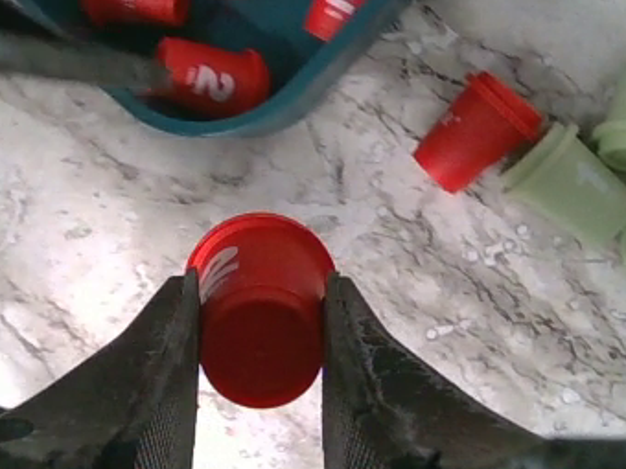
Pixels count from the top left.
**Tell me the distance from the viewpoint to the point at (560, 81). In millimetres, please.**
Somewhere near 294 millimetres.

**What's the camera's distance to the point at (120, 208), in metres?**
It's roughly 0.333 metres from the lens.

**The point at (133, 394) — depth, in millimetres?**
Somewhere near 85 millimetres.

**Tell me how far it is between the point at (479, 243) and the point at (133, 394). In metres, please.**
Estimated: 0.230 metres.

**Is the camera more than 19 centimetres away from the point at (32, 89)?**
yes

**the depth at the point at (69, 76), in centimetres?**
That's 13.8 centimetres.

